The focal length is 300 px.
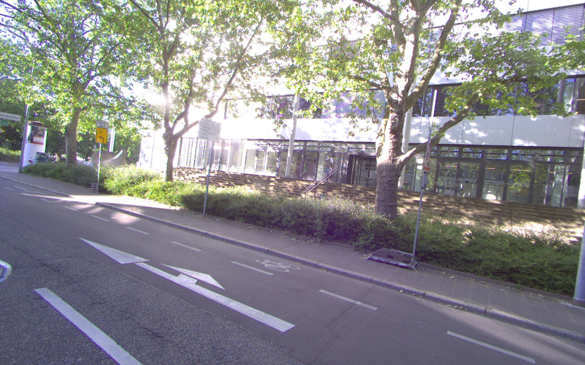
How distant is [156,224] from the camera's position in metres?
9.52

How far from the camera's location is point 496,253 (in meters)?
6.95

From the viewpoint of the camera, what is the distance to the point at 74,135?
62.8ft

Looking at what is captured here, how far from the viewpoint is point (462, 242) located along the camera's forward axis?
7.46 m

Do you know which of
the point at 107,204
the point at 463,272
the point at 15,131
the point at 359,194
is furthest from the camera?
the point at 15,131

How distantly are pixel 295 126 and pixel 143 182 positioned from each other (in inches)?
396

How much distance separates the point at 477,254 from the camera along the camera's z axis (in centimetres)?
734

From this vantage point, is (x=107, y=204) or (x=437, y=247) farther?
(x=107, y=204)

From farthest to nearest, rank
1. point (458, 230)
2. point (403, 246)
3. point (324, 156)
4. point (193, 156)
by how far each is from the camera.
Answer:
1. point (193, 156)
2. point (324, 156)
3. point (458, 230)
4. point (403, 246)

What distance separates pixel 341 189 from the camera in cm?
1749

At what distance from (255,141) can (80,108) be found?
44.6 ft

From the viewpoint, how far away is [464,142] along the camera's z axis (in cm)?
1842

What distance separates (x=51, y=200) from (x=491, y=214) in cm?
1784

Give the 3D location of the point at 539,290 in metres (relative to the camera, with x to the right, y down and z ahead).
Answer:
(5.14, 2.01, 6.30)

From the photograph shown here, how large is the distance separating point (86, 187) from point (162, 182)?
615 centimetres

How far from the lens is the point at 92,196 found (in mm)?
13826

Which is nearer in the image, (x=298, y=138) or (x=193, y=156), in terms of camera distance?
(x=298, y=138)

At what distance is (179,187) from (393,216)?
9.48 meters

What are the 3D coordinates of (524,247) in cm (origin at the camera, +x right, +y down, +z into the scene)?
(557, 132, 726)

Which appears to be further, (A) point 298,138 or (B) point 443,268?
(A) point 298,138

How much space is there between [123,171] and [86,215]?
740 centimetres

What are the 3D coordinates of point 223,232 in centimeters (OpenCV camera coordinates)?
(-214, 121, 909)

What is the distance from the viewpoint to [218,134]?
37.3ft
